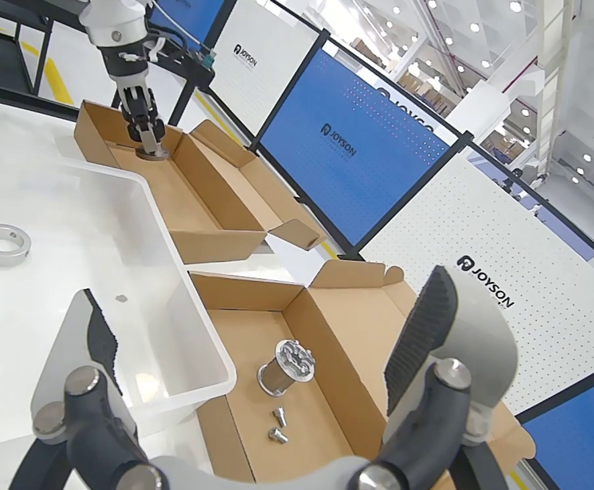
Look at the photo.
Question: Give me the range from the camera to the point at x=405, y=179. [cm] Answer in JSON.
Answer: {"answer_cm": 246.7}

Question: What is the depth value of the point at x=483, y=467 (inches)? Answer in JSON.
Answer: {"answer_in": 2.8}

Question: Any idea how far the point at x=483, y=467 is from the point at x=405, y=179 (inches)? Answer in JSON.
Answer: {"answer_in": 101.1}

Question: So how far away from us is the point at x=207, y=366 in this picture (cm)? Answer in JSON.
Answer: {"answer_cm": 26.7}

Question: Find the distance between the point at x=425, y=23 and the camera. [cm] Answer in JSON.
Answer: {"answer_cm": 537.4}

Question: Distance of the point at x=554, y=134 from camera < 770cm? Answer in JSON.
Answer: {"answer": true}

